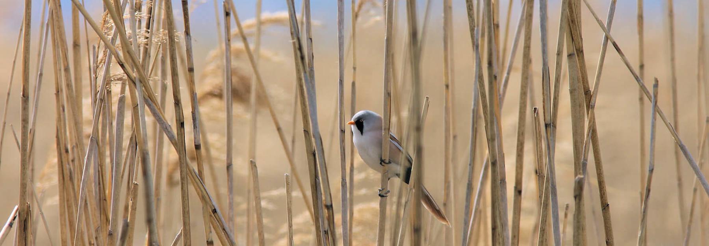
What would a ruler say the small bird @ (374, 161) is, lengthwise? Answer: about 150 mm
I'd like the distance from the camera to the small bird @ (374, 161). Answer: about 730 mm
